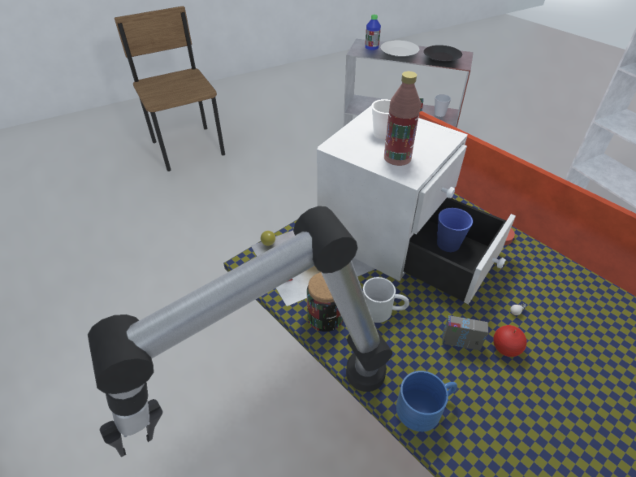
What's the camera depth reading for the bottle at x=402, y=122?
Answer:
97.2 centimetres.
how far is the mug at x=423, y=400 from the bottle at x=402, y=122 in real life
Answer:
58.9 centimetres.
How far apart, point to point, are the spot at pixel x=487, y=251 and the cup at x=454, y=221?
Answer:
19.5 centimetres.
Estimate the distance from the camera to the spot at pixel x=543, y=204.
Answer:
134.4 centimetres.
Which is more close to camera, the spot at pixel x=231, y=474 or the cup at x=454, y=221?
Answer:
The cup at x=454, y=221.
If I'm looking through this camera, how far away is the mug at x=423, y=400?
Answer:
96.5 centimetres.
